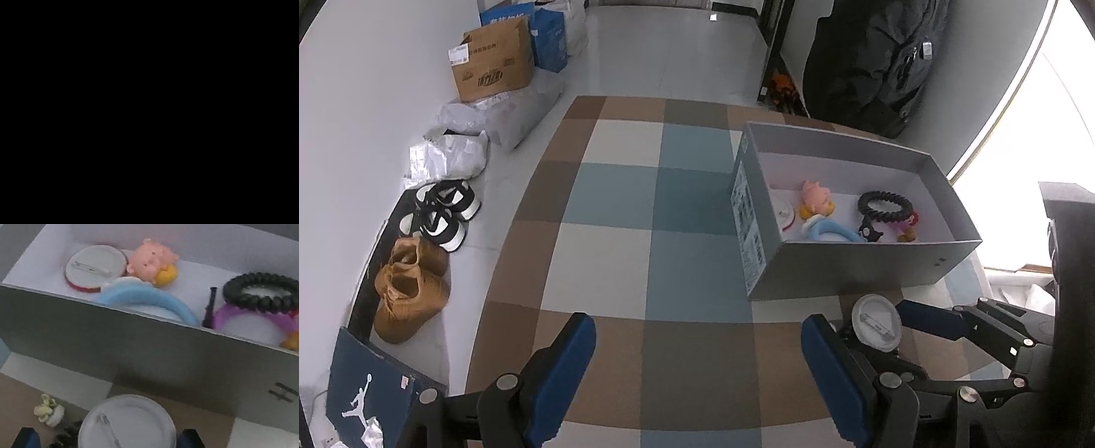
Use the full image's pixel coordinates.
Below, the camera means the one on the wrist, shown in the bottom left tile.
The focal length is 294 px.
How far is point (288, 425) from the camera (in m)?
0.115
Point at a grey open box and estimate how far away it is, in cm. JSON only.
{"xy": [254, 370], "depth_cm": 9.0}
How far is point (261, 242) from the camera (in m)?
0.142
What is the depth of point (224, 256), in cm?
16.2
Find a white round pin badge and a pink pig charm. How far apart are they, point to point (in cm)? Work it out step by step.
White round pin badge: pixel (126, 440), depth ≈ 12.0 cm
Pink pig charm: pixel (152, 257), depth ≈ 15.5 cm
Gap in the image plane ≈ 9.2 cm
Depth gap = 15.5 − 12.0 = 3.5 cm
Total distance = √(gap in the image plane² + depth gap²) = √(9.2² + 3.5²) = 9.8 cm
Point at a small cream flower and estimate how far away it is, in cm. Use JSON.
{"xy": [49, 409], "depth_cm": 13.6}
